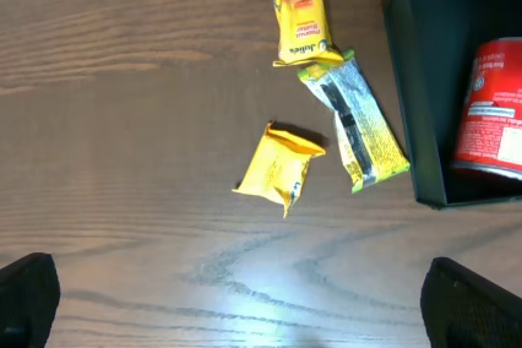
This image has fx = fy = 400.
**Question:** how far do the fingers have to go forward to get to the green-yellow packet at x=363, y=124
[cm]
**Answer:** About 24.4cm, forward only.

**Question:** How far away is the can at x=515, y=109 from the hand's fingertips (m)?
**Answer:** 0.272m.

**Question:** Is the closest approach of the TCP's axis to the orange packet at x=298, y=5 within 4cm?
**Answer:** No.

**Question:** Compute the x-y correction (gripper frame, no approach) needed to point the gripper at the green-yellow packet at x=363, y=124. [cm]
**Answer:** In the gripper's own frame, pointing the fingers straight at the green-yellow packet at x=363, y=124 calls for a shift of 10.9cm to the right and 7.2cm down.

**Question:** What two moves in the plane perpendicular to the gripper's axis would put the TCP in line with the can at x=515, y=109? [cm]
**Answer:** In the tool frame, pointing the fingers straight at the can at x=515, y=109 calls for a shift of 19.5cm to the right and 3.4cm down.

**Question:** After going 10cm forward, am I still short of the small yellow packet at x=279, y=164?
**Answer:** Yes.

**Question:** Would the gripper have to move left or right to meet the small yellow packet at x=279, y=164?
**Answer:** Should be right.

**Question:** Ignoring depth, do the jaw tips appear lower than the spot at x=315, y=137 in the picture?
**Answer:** Yes.

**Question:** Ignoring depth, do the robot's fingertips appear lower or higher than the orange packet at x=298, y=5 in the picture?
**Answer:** In the picture, the robot's fingertips appear lower than the orange packet at x=298, y=5.

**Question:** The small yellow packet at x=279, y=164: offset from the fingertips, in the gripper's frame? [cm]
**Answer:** You'd move 3.8cm to the right, 10.9cm down and 23.9cm forward.

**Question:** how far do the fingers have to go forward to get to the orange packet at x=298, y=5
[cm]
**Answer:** 31.0cm.

